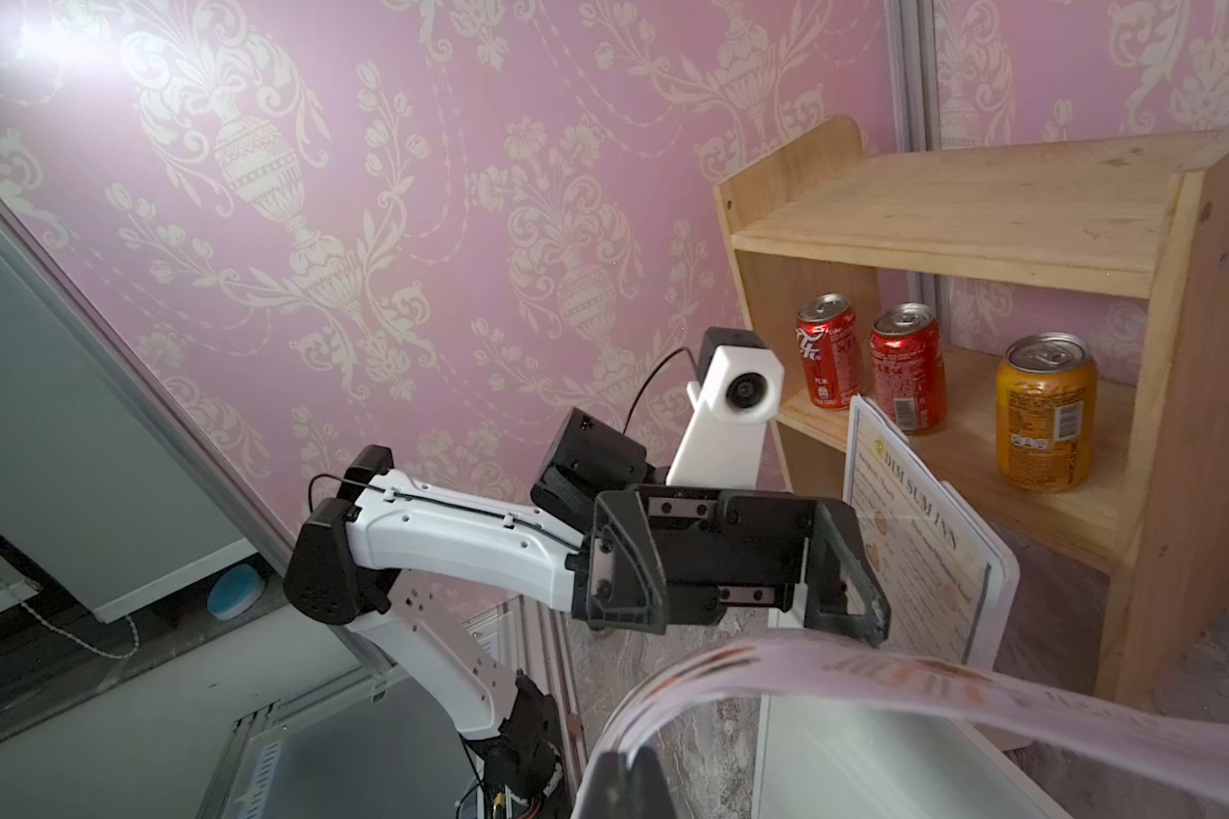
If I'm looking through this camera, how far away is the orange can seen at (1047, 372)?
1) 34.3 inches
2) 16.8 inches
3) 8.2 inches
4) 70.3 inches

2) 16.8 inches

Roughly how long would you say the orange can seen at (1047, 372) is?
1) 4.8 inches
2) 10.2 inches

1) 4.8 inches

